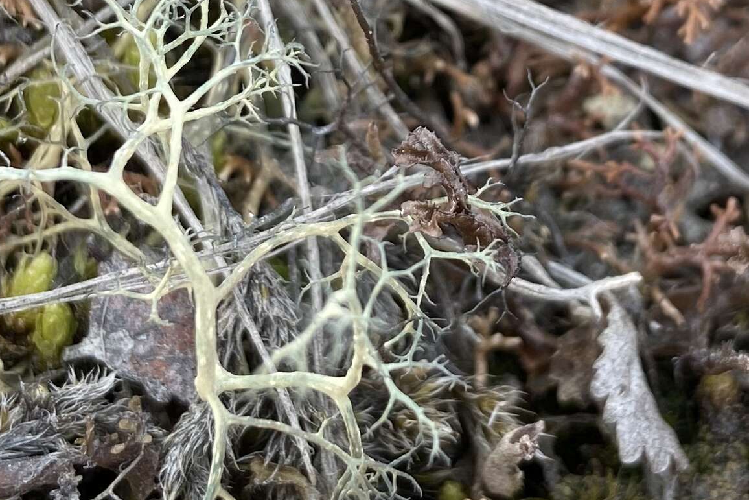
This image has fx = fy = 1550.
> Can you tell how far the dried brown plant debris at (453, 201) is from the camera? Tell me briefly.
Its depth is about 0.10 m.
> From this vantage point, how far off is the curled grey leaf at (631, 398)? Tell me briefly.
Close to 0.11 m.
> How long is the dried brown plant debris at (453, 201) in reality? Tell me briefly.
I'd say 0.01 m.
